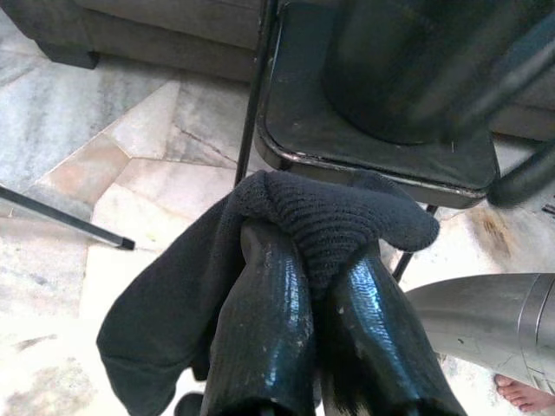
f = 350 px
1. Estimate the camera's range to point (26, 61). Reply in plain English.
It's about 34.1 in away.
2. camera to point (75, 360) distance pls
Reply in plain English.
About 25.3 in from the camera.
3. Which of the two, point (424, 131) or point (67, 333), is further from the camera? Reply in plain English.
Point (67, 333) lies farther out.
4. Checking: how far is point (120, 175) from my camera right now? Reply in plain English.
About 31.3 in.
